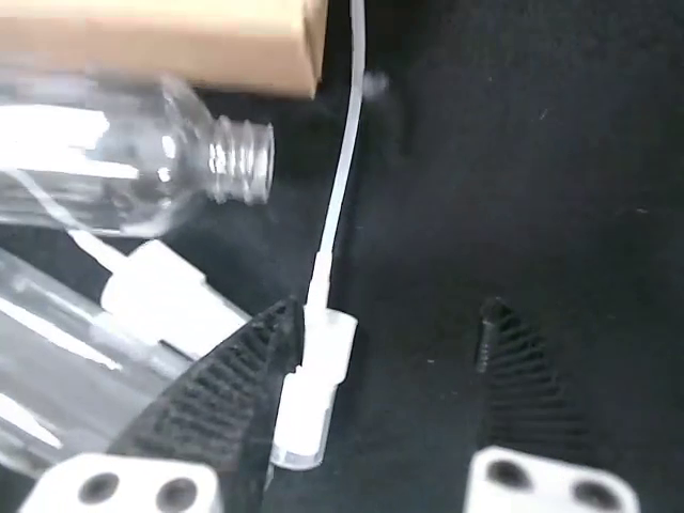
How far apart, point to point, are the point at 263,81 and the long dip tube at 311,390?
~7.8 cm
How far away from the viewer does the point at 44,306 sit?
~13.5 cm
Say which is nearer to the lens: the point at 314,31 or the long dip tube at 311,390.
The point at 314,31
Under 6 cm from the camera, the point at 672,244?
No
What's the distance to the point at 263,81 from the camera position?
~11.8 cm
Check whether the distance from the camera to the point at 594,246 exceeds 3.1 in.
Yes
